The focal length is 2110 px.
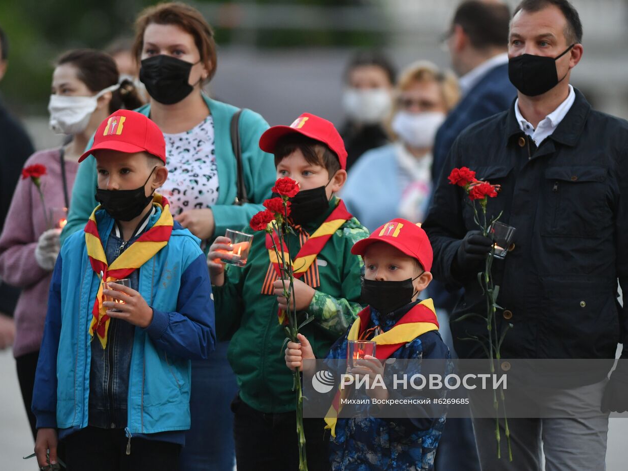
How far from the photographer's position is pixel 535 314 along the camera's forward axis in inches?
368

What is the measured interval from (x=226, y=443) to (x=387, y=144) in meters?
8.94

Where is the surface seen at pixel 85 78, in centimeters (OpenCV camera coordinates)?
(-131, -90, 1212)

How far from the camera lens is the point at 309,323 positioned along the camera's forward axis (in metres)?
9.73

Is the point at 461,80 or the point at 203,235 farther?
the point at 461,80

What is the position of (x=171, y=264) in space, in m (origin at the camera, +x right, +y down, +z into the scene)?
(-0.63, 0.13, 9.31)

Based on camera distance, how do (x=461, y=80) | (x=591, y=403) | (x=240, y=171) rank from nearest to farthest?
1. (x=591, y=403)
2. (x=240, y=171)
3. (x=461, y=80)

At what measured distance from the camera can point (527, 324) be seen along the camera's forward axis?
30.8ft

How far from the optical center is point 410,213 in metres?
15.9

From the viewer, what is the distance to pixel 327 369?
942 cm

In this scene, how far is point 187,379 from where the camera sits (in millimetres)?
9383

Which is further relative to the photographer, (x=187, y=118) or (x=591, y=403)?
(x=187, y=118)

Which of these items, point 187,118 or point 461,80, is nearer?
point 187,118

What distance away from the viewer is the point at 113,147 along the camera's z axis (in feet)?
30.1

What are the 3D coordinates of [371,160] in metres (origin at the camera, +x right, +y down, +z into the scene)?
(0.46, -0.59, 16.84)

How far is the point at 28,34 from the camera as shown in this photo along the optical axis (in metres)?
75.9

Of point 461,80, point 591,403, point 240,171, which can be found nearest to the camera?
point 591,403

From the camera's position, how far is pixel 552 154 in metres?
9.53

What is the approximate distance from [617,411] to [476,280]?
3.50 feet

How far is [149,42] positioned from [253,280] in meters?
1.67

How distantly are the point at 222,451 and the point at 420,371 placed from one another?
6.69 ft

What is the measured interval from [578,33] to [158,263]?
225 centimetres

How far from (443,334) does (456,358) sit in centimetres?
494
